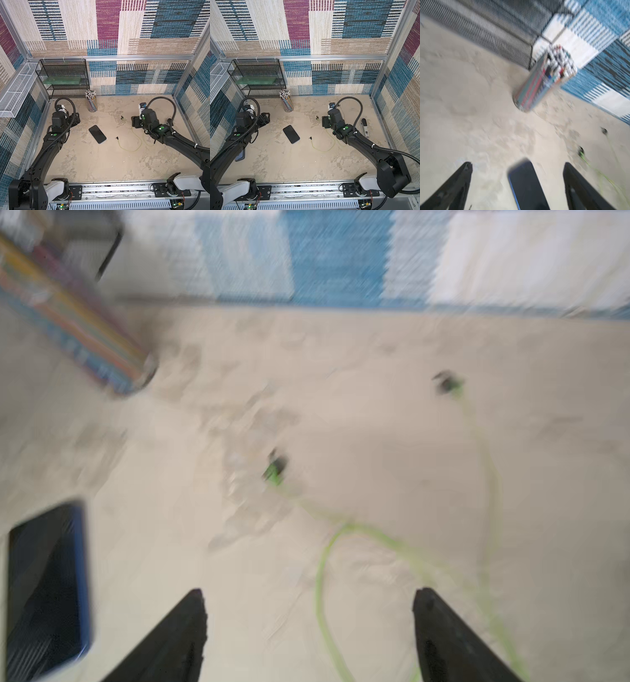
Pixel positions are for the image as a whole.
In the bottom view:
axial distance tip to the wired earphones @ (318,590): 11.6 centimetres
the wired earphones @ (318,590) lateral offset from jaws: right: 0.6 centimetres
